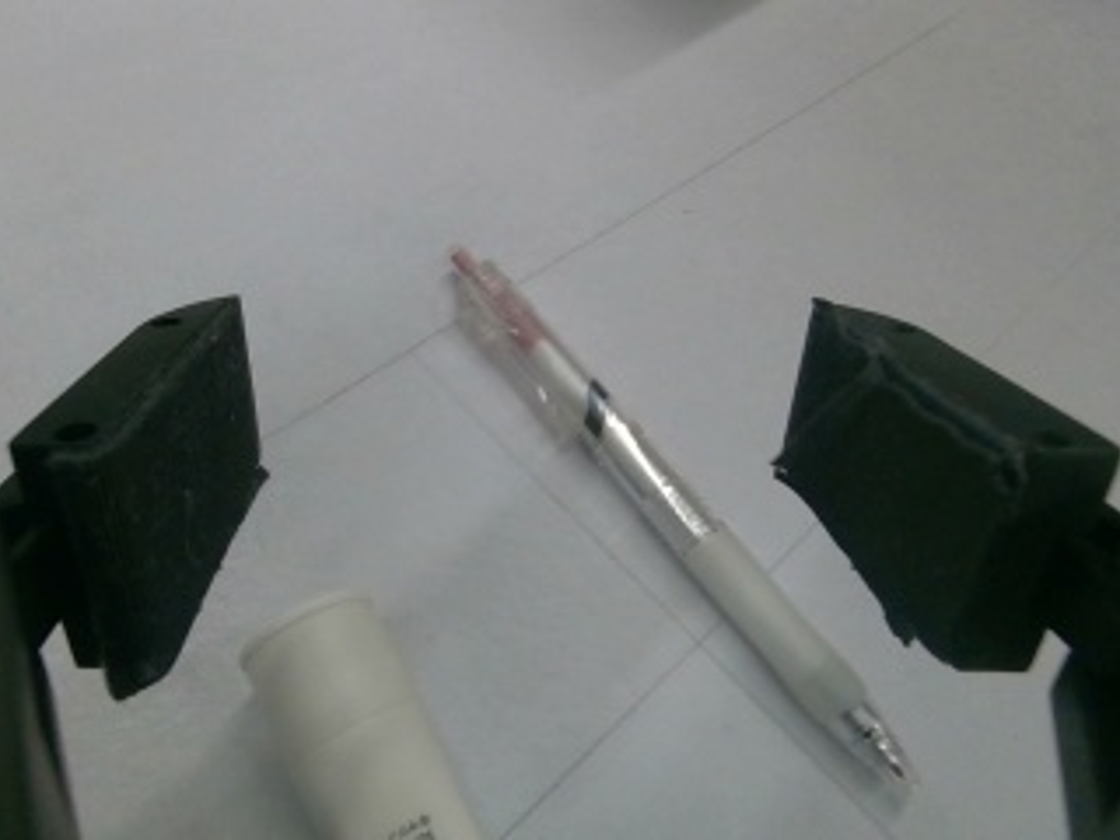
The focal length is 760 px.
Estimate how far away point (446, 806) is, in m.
0.113
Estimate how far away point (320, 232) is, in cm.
20.2
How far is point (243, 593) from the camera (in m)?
0.146
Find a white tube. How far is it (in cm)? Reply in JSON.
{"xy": [355, 719], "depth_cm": 11.7}
